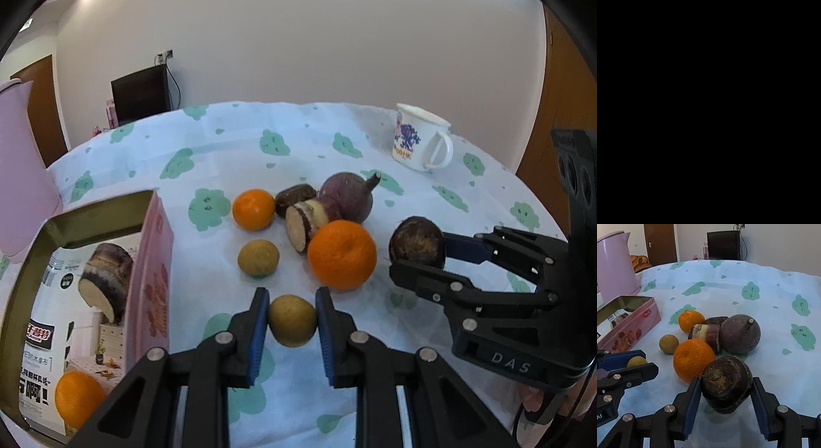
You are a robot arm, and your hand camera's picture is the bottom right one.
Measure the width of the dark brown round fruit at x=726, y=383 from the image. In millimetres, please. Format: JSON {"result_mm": 42}
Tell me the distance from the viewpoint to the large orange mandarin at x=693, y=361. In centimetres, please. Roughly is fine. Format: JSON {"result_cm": 14}
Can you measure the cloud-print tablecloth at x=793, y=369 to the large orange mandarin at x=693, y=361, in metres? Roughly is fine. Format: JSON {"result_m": 0.12}
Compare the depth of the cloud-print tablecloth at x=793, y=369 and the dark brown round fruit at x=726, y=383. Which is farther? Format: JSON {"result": "cloud-print tablecloth"}
